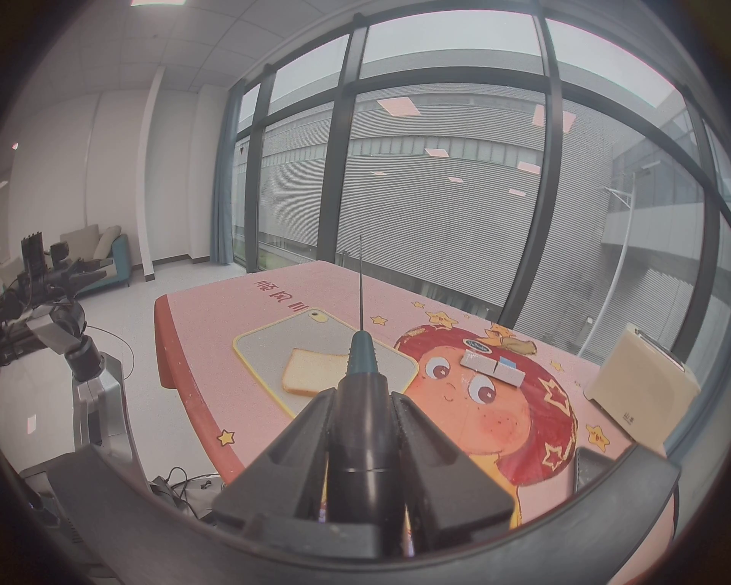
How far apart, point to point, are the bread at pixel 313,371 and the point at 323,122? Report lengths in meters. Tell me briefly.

The distance separating the bread at pixel 313,371 and the point at 323,122 is roughly 2.02 m.

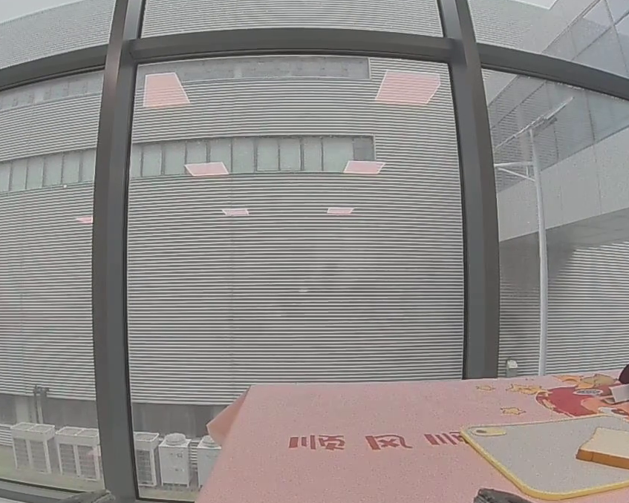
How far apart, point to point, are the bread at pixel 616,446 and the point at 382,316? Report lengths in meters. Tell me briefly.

The distance separating the bread at pixel 616,446 and the point at 382,316 is roughly 1.20 m.

